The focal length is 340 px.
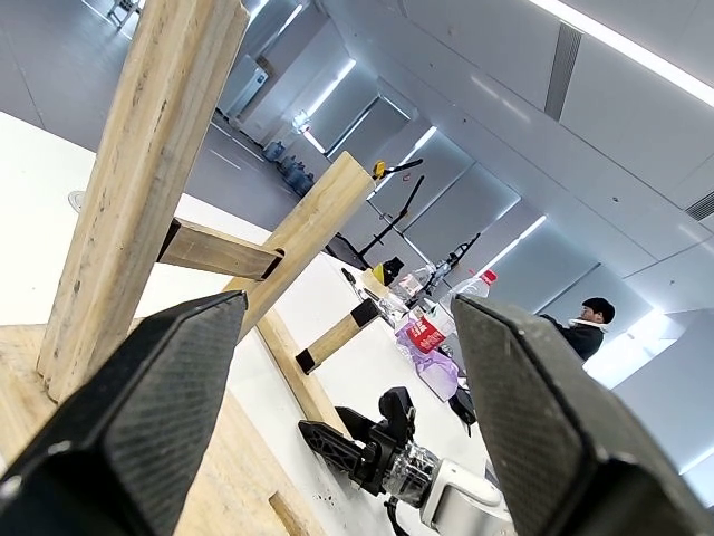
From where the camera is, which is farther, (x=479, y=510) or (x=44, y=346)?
(x=479, y=510)

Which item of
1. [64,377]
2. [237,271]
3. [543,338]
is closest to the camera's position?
[543,338]

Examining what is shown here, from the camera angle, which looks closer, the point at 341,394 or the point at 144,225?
the point at 144,225

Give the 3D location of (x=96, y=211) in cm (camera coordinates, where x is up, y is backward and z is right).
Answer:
(3.3, -15.1, -11.7)

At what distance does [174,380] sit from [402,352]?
0.895 meters

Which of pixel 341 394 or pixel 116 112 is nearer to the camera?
pixel 116 112

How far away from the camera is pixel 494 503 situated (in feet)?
1.009

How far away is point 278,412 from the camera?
1.169 feet

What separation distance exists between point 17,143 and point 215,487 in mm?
381

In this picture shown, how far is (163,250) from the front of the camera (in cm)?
17.0

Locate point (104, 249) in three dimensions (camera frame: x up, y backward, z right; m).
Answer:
(0.017, -0.154, -0.115)

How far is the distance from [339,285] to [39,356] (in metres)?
0.740

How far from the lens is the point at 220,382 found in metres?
0.084

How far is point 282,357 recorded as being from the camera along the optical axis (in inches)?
16.50

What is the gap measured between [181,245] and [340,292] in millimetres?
689

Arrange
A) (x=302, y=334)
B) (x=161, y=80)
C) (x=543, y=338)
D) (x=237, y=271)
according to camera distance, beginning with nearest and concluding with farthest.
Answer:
(x=543, y=338)
(x=161, y=80)
(x=237, y=271)
(x=302, y=334)

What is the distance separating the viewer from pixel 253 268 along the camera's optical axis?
0.244 m

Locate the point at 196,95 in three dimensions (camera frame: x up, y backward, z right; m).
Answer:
(0.075, -0.134, -0.063)

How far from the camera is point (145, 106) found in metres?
0.132

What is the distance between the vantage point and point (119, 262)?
15.5 cm

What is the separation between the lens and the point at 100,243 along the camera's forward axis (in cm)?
15.4

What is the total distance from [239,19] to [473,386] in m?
0.151

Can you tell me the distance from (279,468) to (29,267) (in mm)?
241
